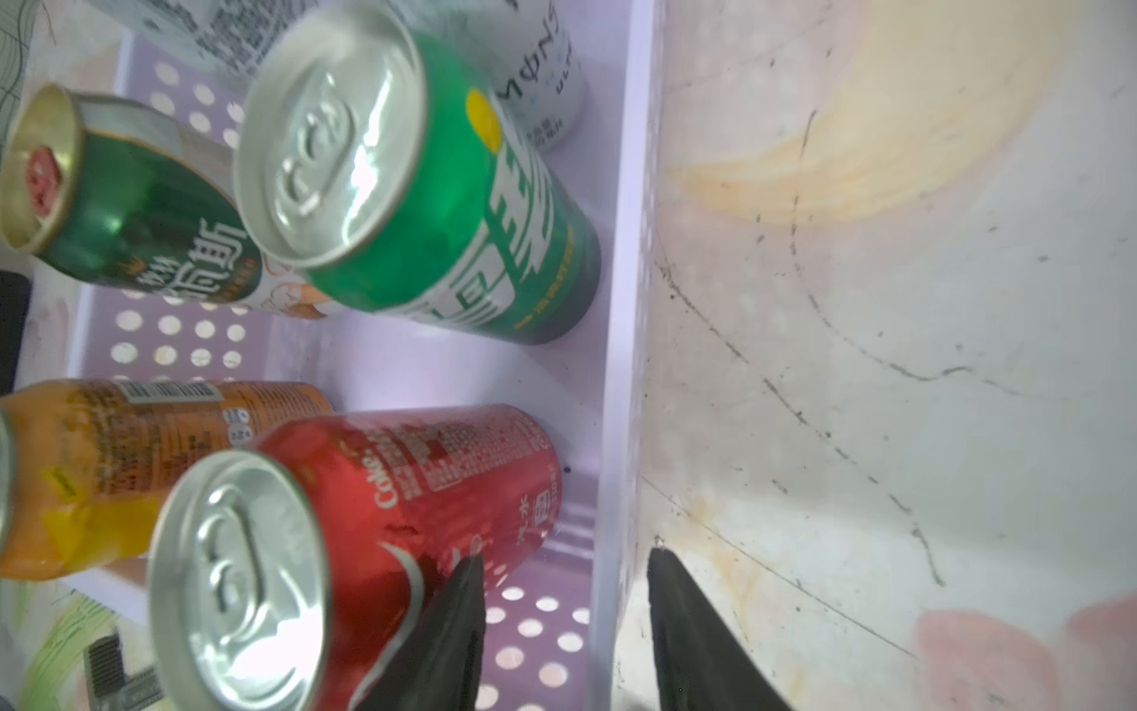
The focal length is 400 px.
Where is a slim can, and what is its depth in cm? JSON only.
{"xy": [116, 196], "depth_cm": 12.9}
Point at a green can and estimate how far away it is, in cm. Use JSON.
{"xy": [397, 191], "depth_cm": 7.6}
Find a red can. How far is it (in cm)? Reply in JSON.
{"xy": [314, 534], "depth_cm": 7.6}
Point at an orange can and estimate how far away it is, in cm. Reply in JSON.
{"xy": [100, 442], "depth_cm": 13.5}
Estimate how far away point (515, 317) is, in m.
0.130
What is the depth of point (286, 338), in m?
0.249
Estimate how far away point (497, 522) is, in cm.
12.0
